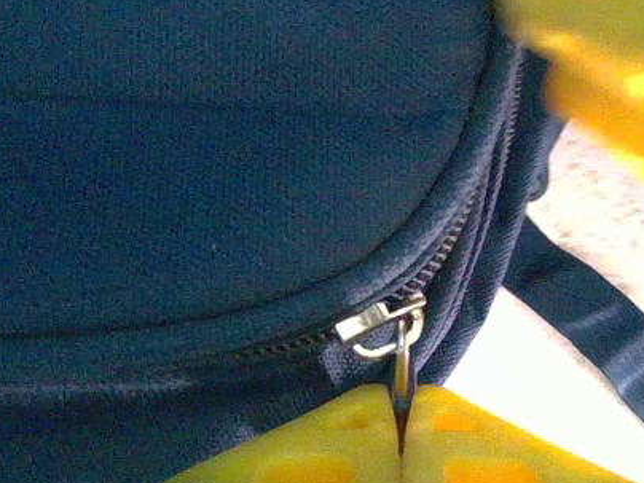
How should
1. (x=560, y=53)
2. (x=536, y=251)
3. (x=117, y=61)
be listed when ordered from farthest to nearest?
(x=536, y=251)
(x=117, y=61)
(x=560, y=53)

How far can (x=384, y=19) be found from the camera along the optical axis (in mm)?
97

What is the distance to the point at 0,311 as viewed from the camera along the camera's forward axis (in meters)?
0.10

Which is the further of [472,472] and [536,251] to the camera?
[536,251]

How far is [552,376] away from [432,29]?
147 millimetres

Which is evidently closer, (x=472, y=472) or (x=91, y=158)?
(x=472, y=472)

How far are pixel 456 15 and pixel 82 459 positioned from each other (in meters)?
0.09

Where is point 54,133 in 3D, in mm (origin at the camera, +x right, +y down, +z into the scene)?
(-40, -17, 99)

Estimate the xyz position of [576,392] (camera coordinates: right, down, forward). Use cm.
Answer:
(8.7, 5.2, 20.6)

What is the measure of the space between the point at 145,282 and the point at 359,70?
0.153ft

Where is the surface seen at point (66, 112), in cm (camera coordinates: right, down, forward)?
(-3.9, -2.0, 9.9)

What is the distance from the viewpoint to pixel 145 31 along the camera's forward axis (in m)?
0.10

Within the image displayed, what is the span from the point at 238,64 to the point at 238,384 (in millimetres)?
52

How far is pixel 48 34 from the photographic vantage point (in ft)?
0.31

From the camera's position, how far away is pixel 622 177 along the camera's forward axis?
204mm

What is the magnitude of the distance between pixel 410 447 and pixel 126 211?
55mm

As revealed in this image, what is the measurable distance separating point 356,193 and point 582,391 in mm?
149

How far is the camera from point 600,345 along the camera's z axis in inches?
8.08

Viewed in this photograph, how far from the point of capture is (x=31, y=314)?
0.318ft

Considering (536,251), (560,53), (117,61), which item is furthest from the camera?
(536,251)

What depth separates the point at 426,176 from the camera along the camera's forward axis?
0.330 ft

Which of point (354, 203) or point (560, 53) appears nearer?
point (560, 53)

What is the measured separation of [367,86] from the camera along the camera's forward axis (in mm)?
100
